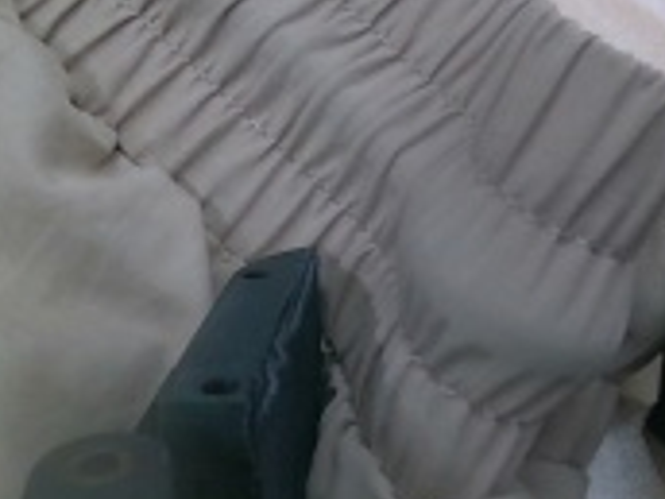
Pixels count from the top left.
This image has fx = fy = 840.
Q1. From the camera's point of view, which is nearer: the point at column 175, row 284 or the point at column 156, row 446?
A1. Comparing the point at column 175, row 284 and the point at column 156, row 446, the smaller distance from the camera belongs to the point at column 156, row 446.

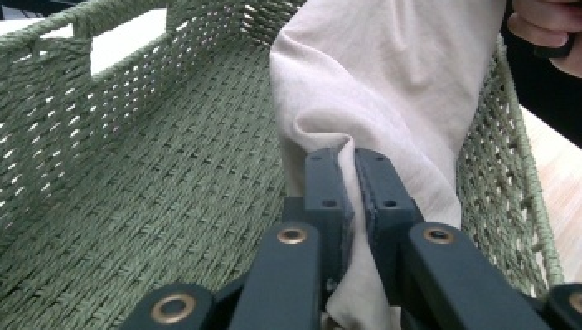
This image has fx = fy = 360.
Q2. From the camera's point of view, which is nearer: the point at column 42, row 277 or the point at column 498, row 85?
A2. Comparing the point at column 42, row 277 and the point at column 498, row 85, the smaller distance from the camera belongs to the point at column 42, row 277.

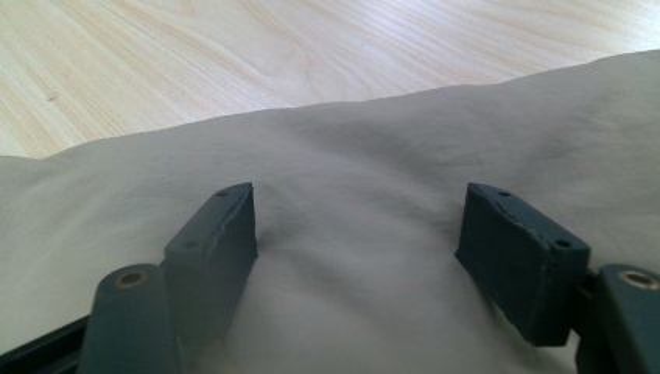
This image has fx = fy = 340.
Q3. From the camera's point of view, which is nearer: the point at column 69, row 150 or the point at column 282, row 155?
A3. Comparing the point at column 69, row 150 and the point at column 282, row 155, the smaller distance from the camera belongs to the point at column 282, row 155.

